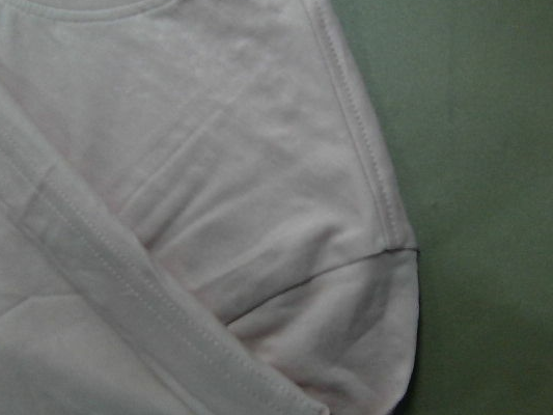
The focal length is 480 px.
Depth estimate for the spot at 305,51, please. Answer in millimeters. roughly 174 mm
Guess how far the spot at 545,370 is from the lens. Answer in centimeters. roughly 15.0 cm
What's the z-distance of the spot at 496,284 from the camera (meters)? roughly 0.156 m
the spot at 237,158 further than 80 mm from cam yes
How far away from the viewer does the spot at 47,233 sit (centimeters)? roughly 17.9 cm
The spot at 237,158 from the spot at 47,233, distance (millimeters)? roughly 76 mm
